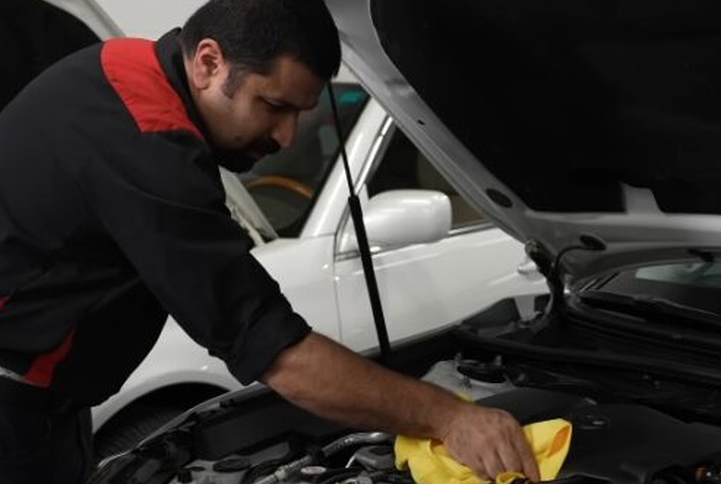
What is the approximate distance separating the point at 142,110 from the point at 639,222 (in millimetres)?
1113

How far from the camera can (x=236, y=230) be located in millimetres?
1858

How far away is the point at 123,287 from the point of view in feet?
6.70

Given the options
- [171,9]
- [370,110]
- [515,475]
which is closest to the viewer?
[515,475]

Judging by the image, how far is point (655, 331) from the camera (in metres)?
2.35

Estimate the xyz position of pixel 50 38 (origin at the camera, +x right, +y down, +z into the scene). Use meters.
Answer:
(-0.86, -0.56, 3.20)

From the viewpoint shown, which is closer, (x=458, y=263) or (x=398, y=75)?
(x=398, y=75)

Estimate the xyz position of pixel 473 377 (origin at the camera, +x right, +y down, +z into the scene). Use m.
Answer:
(0.23, 0.28, 2.38)

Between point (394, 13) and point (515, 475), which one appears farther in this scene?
point (394, 13)

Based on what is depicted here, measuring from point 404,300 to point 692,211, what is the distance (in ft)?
4.61

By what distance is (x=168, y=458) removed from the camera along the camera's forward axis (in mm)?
2095

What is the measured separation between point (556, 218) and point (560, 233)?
0.06 metres

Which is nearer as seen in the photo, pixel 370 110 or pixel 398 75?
pixel 398 75

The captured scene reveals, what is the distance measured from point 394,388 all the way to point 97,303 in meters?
0.55

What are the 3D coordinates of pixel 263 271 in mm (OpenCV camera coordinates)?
(-156, 47, 1891)

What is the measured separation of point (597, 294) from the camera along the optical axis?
2580mm

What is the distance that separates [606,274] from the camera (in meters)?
2.66

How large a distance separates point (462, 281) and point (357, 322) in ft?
1.53

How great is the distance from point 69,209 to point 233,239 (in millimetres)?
304

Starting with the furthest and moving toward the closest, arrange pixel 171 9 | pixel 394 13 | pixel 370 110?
pixel 171 9 → pixel 370 110 → pixel 394 13

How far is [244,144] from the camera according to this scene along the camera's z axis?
1.97 m

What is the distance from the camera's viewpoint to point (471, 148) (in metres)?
2.48

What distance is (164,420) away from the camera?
10.7 feet
